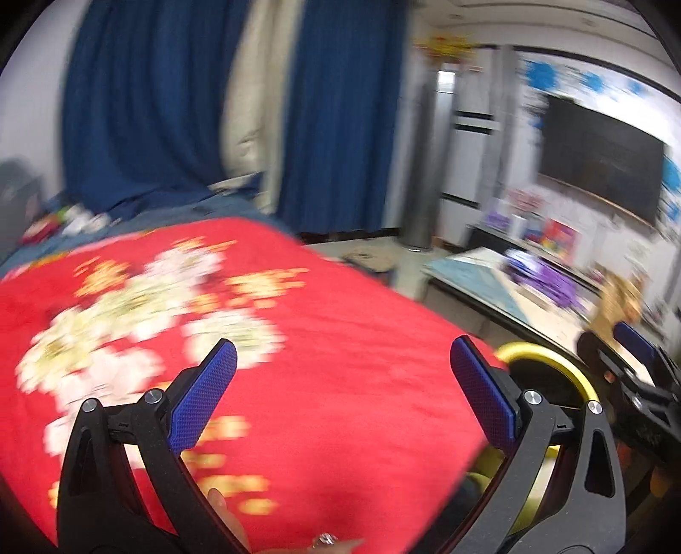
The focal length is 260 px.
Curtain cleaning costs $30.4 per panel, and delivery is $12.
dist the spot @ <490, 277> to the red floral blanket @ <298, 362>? ~96.2 centimetres
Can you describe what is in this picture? A room seen past black gripper fingers, with bright floral fabric spread out in front, long curtains behind it, and a cluttered table and a wall-mounted screen on the right.
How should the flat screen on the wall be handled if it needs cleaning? Wipe gently with a soft cloth
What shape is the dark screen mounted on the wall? Rectangular
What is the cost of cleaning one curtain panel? Cleaning one curtain panel costs $30.4.
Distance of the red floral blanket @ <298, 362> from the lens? ~26.4 centimetres
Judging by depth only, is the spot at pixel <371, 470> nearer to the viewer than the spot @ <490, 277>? yes
